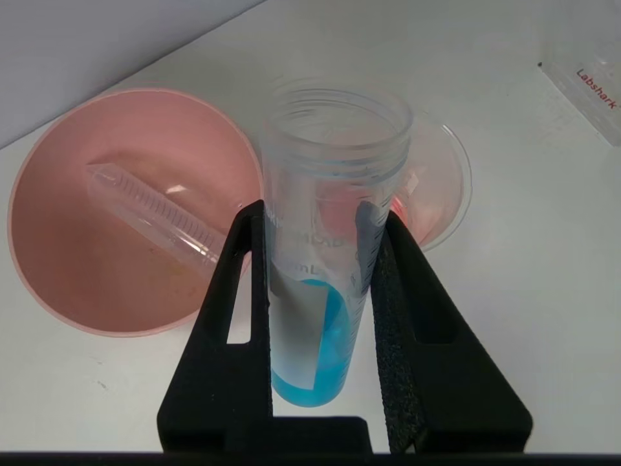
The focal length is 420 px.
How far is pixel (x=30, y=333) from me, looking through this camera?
28.8 cm
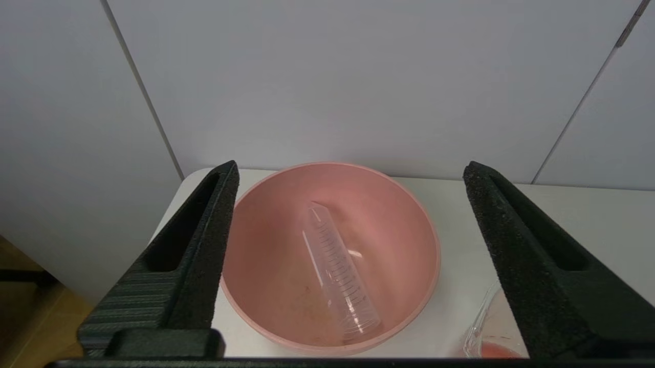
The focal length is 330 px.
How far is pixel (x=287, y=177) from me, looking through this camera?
27.4 cm
